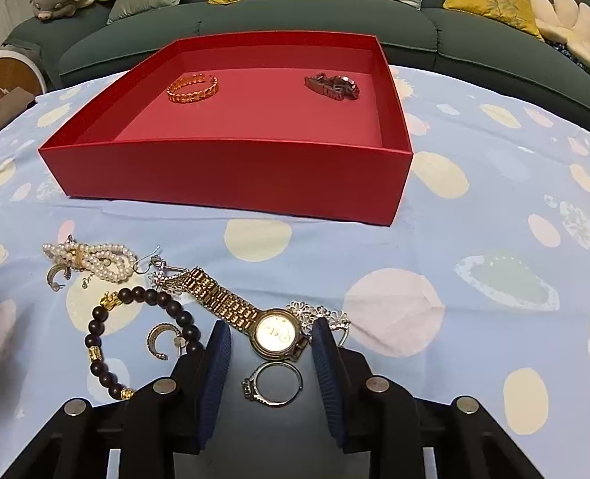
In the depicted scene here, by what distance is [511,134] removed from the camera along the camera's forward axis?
0.778 feet

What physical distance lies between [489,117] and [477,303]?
0.756 ft

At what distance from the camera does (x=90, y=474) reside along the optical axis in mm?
41

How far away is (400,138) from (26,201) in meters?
0.305

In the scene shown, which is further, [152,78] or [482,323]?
[152,78]

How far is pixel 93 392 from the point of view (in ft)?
0.352

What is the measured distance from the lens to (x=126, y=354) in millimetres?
122

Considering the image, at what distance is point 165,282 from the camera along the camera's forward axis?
0.144m

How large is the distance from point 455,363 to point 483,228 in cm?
8.9

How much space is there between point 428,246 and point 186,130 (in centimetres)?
20.7

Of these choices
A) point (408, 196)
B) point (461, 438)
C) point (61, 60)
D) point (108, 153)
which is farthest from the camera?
point (61, 60)

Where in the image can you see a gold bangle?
(193, 89)

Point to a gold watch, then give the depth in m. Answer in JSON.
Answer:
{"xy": [277, 333], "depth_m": 0.125}

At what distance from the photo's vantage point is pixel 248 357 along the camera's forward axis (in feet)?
0.401

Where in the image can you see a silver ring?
(250,389)

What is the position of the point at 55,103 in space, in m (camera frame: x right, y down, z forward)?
(-0.387, -0.230, 0.353)

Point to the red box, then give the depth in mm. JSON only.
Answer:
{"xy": [219, 174], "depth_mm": 155}

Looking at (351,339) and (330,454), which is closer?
(330,454)

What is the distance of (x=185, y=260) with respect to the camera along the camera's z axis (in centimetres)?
15.3

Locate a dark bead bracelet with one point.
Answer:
(142, 294)

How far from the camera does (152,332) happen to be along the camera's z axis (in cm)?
12.7

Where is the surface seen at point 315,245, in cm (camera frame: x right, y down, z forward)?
(1.0, 0.3, 15.7)
